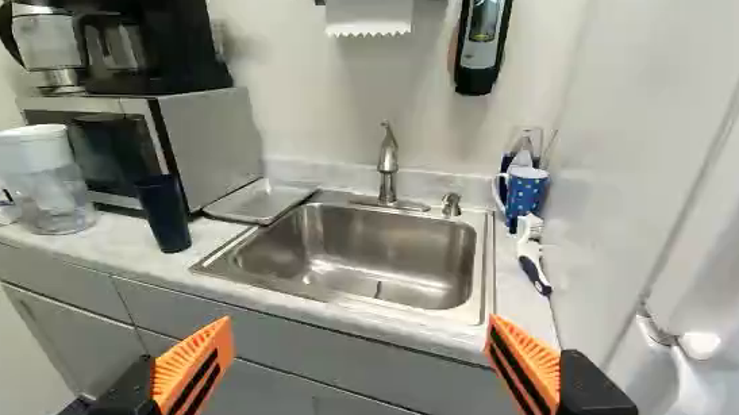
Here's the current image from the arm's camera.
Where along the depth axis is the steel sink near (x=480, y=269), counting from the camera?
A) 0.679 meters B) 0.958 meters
A
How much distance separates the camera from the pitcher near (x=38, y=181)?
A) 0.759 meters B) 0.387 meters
A
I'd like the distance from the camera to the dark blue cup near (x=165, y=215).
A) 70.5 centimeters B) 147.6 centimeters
A
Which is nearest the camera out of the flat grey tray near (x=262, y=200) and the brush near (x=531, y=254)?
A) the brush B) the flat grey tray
A
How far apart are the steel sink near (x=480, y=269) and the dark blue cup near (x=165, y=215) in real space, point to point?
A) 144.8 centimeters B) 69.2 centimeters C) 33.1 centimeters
B
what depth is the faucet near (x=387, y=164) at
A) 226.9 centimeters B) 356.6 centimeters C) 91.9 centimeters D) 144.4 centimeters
C
